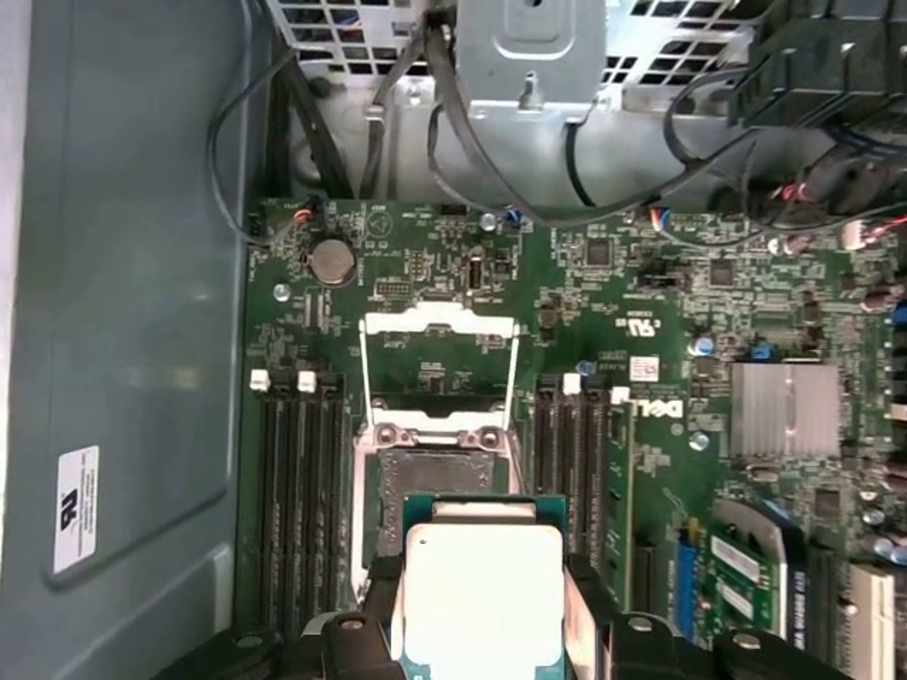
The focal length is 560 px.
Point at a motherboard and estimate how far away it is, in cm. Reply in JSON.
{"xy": [695, 393], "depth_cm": 25.9}
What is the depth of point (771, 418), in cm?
24.8
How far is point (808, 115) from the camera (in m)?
0.206
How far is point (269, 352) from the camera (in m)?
0.259
